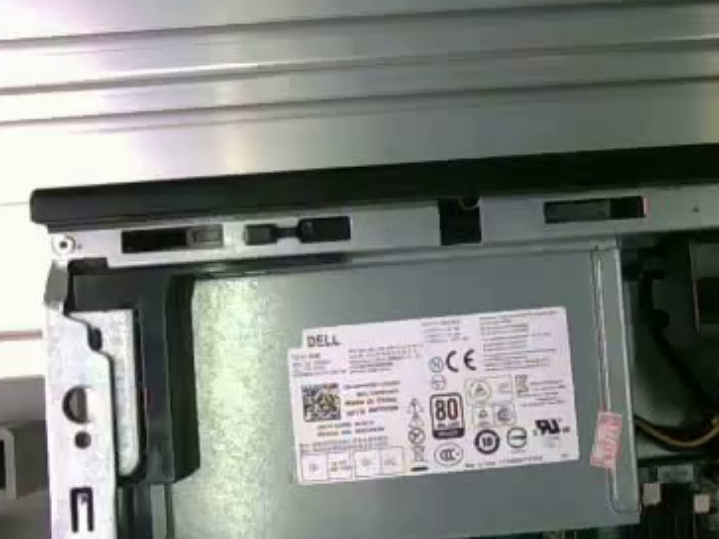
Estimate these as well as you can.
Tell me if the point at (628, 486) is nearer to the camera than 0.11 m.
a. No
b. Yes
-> a. No
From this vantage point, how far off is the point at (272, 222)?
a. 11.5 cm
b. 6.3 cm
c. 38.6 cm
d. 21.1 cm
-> d. 21.1 cm
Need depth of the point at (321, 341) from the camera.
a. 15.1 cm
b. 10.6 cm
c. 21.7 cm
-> c. 21.7 cm
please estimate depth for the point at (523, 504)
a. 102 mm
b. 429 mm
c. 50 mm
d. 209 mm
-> d. 209 mm
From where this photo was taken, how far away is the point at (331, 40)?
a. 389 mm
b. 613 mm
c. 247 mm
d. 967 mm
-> a. 389 mm
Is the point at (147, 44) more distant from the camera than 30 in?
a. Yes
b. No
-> b. No
